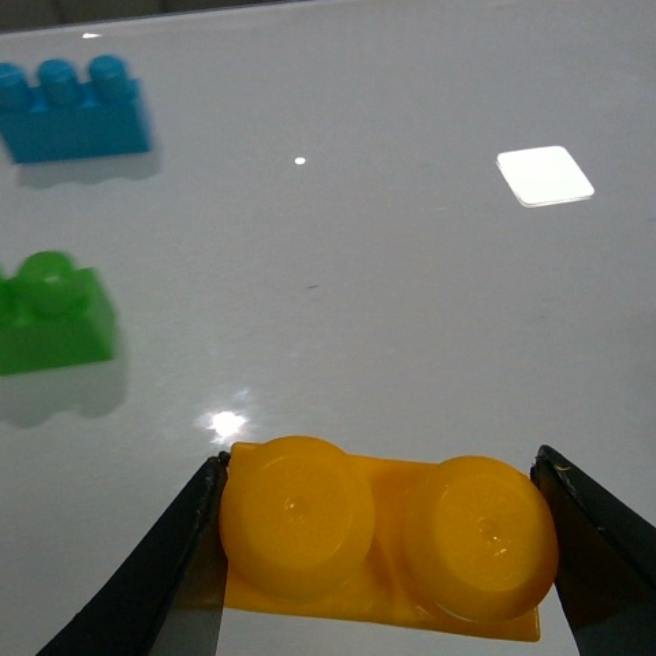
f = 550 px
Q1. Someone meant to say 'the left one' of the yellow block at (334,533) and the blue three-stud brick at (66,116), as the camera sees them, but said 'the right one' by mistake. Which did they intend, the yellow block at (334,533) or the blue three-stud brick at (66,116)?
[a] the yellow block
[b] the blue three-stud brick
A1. b

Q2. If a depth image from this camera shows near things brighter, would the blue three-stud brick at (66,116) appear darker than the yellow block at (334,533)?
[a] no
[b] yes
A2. b

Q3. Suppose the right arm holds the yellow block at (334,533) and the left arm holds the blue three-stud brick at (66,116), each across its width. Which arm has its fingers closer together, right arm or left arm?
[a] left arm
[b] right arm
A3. b

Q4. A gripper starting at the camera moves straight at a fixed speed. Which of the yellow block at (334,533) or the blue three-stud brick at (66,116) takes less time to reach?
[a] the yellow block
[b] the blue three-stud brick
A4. a

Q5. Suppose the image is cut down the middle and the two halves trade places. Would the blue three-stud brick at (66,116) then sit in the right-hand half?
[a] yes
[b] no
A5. a

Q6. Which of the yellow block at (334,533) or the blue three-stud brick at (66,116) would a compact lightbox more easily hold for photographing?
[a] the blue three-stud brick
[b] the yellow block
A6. b

